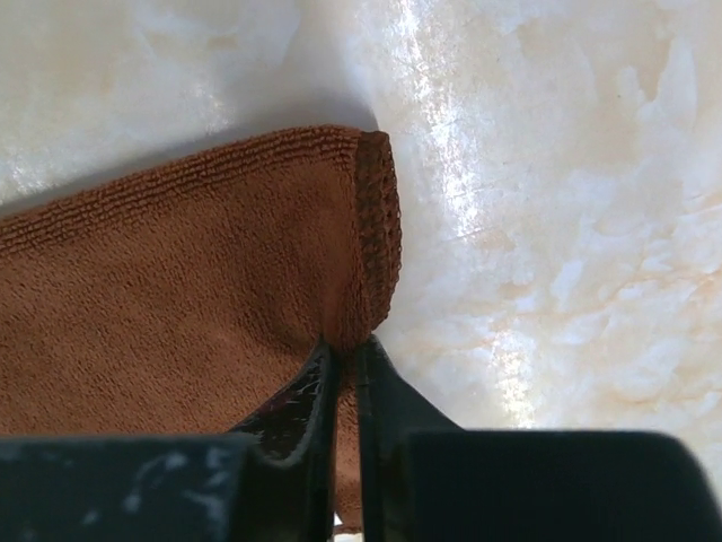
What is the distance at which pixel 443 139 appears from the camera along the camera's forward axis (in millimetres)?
119

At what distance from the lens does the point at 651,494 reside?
1.23 inches

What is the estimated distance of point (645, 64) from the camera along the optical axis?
0.374 ft

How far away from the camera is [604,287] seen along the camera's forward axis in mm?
148

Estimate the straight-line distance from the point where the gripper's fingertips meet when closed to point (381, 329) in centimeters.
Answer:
1.0

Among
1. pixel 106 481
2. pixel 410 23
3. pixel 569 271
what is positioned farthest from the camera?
pixel 569 271

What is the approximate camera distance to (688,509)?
0.101 feet

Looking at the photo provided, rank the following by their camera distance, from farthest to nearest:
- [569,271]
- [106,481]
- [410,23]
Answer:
[569,271], [410,23], [106,481]

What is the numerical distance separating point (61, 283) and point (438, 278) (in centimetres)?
10.1

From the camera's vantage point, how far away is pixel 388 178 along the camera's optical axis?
4.73 inches

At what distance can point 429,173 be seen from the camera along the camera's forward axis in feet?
0.405

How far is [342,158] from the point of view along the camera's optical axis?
117 millimetres

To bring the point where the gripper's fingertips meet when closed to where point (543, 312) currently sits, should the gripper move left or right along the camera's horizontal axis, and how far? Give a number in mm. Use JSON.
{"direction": "right", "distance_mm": 59}

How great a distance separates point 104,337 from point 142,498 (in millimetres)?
120

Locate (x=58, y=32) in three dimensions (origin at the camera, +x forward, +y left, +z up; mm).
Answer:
(100, 62, 49)

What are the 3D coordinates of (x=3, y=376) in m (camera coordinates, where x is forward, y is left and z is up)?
(0.139, 0.103, -0.030)

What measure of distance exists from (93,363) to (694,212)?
17.8 cm

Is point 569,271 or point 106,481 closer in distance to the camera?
point 106,481

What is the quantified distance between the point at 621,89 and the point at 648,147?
0.061ft

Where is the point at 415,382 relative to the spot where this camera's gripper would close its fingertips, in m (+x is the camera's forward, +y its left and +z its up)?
(0.013, -0.021, -0.016)

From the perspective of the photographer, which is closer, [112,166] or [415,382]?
[112,166]

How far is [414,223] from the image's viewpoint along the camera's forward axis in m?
0.131

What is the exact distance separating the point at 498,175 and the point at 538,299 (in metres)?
0.045

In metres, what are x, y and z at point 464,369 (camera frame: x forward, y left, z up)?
(0.161, -0.034, -0.033)

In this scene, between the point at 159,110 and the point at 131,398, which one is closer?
the point at 159,110

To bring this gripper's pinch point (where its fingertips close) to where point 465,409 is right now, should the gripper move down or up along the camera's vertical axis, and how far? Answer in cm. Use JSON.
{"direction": "down", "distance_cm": 2.7}
